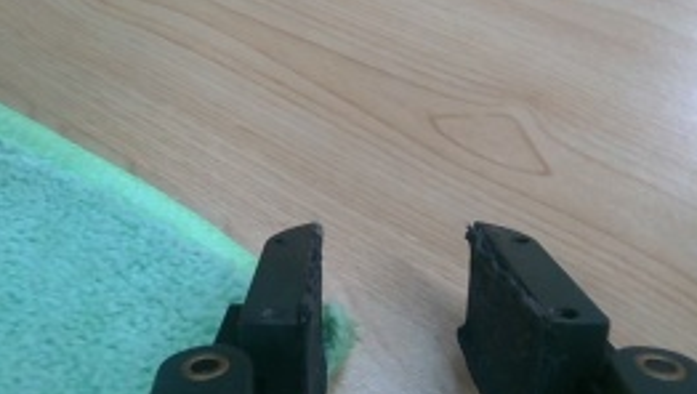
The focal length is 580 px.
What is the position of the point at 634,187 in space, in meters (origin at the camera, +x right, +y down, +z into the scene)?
(0.066, -0.002, 0.134)

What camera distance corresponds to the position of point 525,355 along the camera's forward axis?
73mm

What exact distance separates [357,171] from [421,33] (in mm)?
51

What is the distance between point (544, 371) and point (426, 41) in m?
0.113

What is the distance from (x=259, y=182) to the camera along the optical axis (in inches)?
5.37

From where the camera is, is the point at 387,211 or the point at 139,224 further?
the point at 387,211

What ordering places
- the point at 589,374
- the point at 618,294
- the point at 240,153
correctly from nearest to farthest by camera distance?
the point at 589,374, the point at 618,294, the point at 240,153

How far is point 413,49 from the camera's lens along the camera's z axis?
6.33 inches

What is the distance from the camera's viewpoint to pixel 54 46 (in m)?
0.165

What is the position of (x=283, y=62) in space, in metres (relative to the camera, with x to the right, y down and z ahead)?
(-0.018, -0.036, 0.159)

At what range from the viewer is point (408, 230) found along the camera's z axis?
12.8 centimetres

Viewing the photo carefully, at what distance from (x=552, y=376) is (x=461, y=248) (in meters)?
0.057

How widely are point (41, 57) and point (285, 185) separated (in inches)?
3.29

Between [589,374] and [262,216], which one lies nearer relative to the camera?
[589,374]

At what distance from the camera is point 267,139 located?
14.4 centimetres

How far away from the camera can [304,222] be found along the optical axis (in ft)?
0.427

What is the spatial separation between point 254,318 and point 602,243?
0.087 meters

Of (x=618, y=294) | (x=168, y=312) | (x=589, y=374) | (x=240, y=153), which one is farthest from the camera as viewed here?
(x=240, y=153)

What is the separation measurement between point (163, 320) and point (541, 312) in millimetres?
60

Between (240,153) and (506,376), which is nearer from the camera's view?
(506,376)

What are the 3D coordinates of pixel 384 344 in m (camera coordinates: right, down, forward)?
(0.007, 0.029, 0.113)

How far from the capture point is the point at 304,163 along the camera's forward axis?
13.9 cm

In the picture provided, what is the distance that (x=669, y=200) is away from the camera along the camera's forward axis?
0.430 ft
